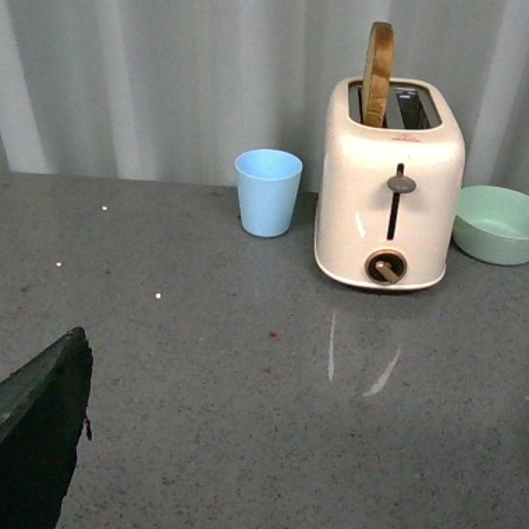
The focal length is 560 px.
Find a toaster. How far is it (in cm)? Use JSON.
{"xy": [390, 176], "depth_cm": 48.9}
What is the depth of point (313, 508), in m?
0.368
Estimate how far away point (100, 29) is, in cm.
65.2
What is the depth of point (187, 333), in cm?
51.1
